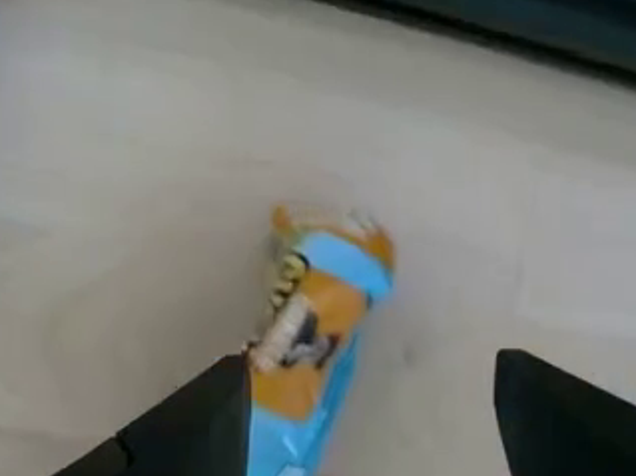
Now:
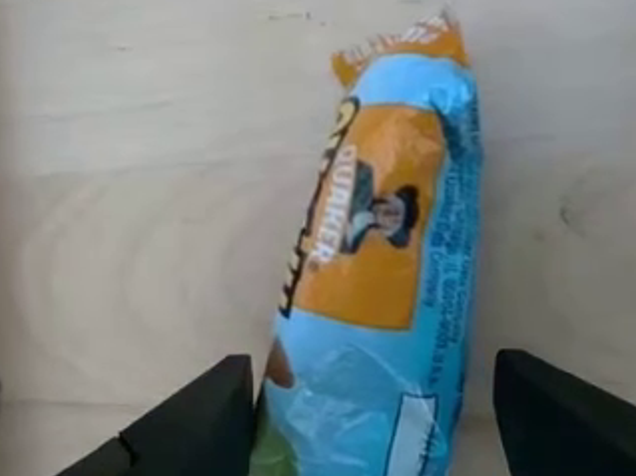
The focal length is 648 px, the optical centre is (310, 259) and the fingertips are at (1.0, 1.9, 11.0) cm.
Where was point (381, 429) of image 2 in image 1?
out of view
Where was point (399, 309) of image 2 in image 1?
[305, 407]
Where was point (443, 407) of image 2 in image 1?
[308, 474]
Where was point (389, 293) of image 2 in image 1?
[302, 397]
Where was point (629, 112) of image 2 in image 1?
[454, 298]
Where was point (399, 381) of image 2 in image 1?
[292, 453]
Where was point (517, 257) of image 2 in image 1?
[368, 379]
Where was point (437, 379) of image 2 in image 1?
[309, 455]
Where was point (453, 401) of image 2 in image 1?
[314, 471]
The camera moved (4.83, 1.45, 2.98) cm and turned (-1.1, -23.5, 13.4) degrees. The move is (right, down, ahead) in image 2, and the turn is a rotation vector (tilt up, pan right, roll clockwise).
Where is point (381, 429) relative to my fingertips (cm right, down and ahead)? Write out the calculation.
Match in image 1: out of view, so can't triangulate
Depth ≈ 9.3 cm
Right of the camera = (x − centre x) × depth / focal length = (381 − 310) × 9.3 / 648 = 1.0 cm
Down from the camera = (y − centre y) × depth / focal length = (429 − 259) × 9.3 / 648 = 2.4 cm
From the fingertips = (right, down, depth) − fingertips = (1.0, 2.4, 9.3) − (1.0, 1.9, 11.0) = (0.0, 0.5, -1.7) cm
If I closed now, would that point be between the fingertips? yes
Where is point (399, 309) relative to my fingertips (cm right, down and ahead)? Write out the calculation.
Match in image 1: (305, 407)
Lens distortion: small
Corrected for the turn = (305, 407) rotated by (1.1, 23.5, -13.4) degrees = (621, 371)
Shift in x = 621 − 399 = 222 px
Pixels from centre = 621 − 310 = 311 px
Depth = (focal length × move right − pixels from centre × move ahead) / shift = (648 × 4.83 − 311 × 2.98) / 222 = (3129.84 − 926.78) / 222 = 2203.06 / 222 = 9.9 cm
Right of the camera = (x − centre x) × depth / focal length = (399 − 310) × 9.9 / 648 = 1.4 cm
Down from the camera = (y − centre y) × depth / focal length = (309 − 259) × 9.9 / 648 = 0.8 cm
From the fingertips = (right, down, depth) − fingertips = (1.4, 0.8, 9.9) − (1.0, 1.9, 11.0) = (0.4, -1.1, -1.1) cm
If I closed now, would that point be between the fingertips? maybe
